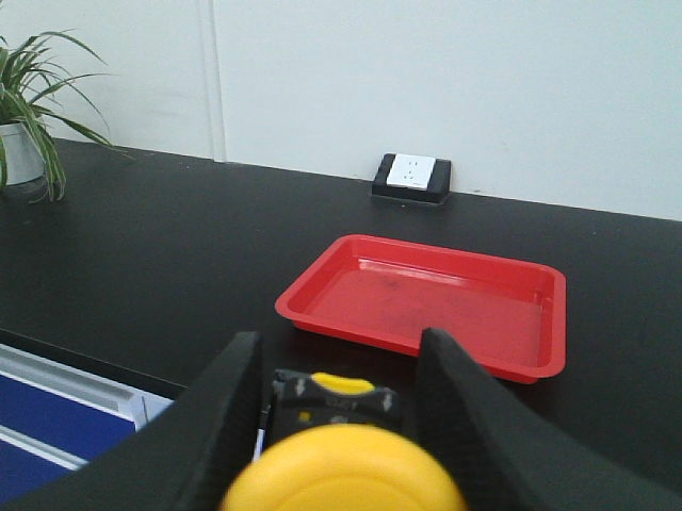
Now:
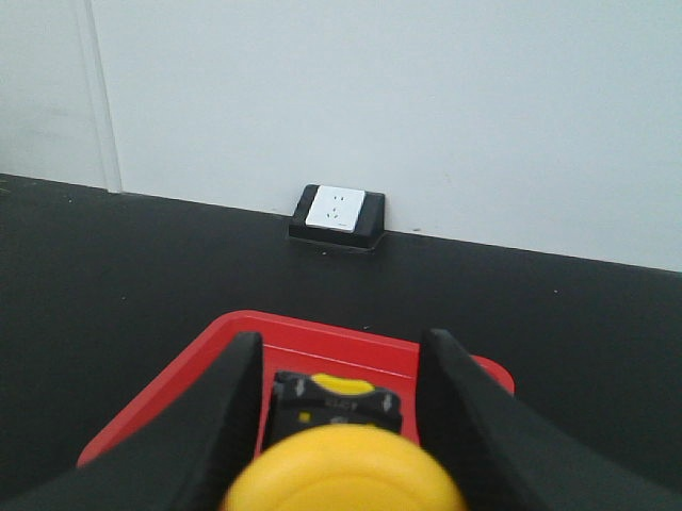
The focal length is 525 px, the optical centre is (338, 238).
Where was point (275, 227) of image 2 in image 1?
[359, 188]
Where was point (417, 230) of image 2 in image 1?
[477, 191]
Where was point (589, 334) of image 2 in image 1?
[622, 260]
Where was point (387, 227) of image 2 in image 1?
[452, 188]
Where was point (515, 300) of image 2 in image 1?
[562, 238]
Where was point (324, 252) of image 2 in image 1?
[403, 205]
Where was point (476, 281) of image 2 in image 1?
[530, 226]
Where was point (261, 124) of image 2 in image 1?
[349, 103]
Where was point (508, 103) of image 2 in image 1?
[558, 85]
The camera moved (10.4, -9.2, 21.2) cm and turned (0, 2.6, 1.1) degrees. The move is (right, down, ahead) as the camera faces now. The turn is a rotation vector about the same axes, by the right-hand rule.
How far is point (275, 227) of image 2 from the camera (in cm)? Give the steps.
Same point in image 1: (359, 188)
Lens distortion: small
Corrected for the turn = (359, 188) rotated by (0, -2.6, -1.1) degrees = (334, 188)
Disparity in x = 334 - 275 = 59 px
Pixels from centre = 334 - 338 = -4 px
Depth = (focal length * move right - pixels from centre * move ahead) / disparity = (525 * 10.4 - (-4) * 21.2) / 59 = (5460 - (-84.8)) / 59 = 5544.8 / 59 = 94.0 cm
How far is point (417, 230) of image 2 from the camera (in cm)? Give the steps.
Same point in image 1: (477, 191)
Lens distortion: small
Corrected for the turn = (477, 191) rotated by (0, -2.6, -1.1) degrees = (451, 189)
Disparity in y = 189 - 230 = -41 px
Pixels from centre = 189 - 238 = -49 px
Depth = (focal length * move down - pixels from centre * move ahead) / disparity = (525 * (-9.2) - (-49) * 21.2) / (-41) = (-4830 - (-1038.8)) / (-41) = -3791.2 / (-41) = 92.5 cm
